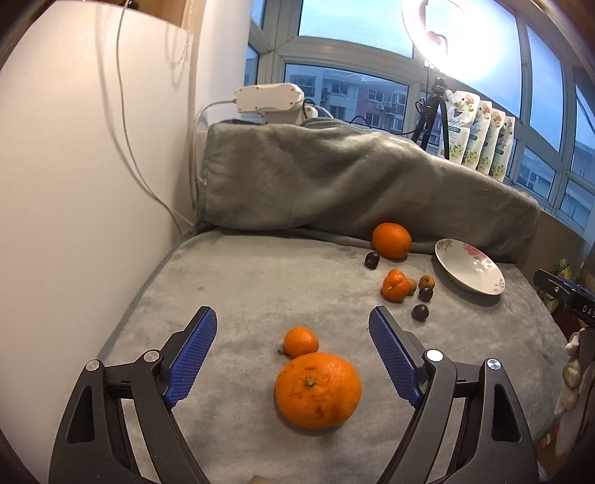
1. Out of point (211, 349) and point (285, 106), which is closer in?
point (211, 349)
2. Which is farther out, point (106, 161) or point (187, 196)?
point (187, 196)
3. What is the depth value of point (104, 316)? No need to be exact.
195 mm
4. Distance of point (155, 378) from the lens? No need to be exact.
61 mm
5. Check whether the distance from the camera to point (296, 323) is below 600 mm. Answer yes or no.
yes
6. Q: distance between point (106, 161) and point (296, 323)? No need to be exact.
296 mm
